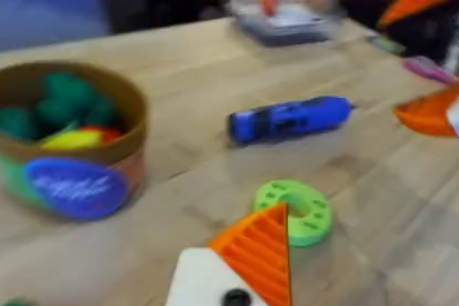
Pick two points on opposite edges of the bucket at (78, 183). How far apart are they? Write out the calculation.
True size ~ 14.7 cm
Opposite edges: (52, 212), (60, 61)
Size in pixels = sqrt((60 - 52)**2 + (212 - 61)**2) = 151 px
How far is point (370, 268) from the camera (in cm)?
44.1
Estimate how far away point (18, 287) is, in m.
0.324
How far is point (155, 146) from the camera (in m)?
0.488
